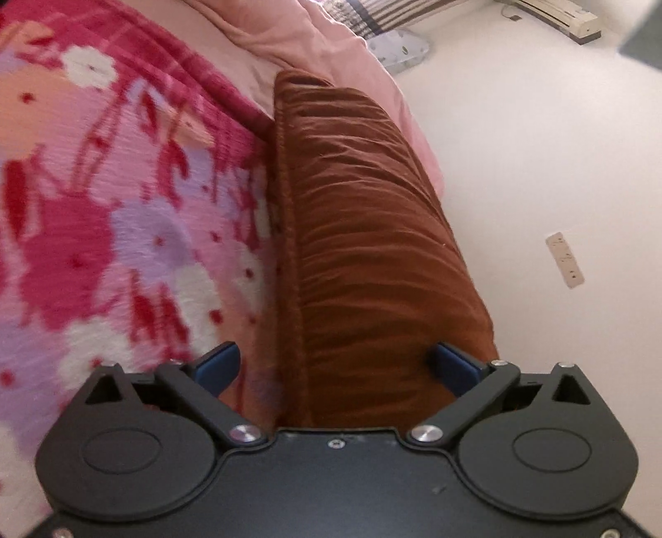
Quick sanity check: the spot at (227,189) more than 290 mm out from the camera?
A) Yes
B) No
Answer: B
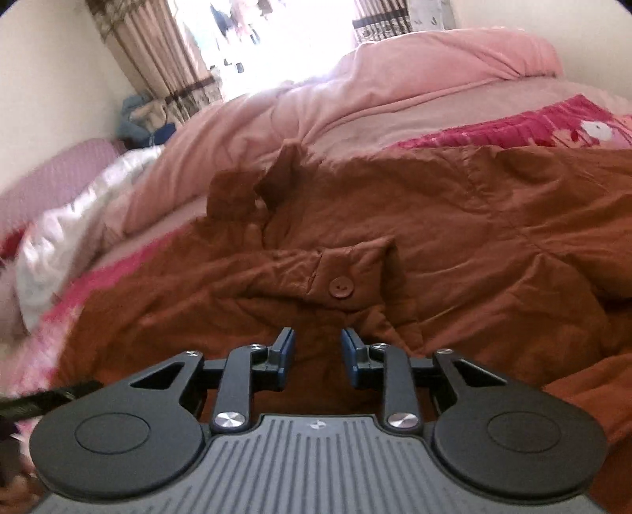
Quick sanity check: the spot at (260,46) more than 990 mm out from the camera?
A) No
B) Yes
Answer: B
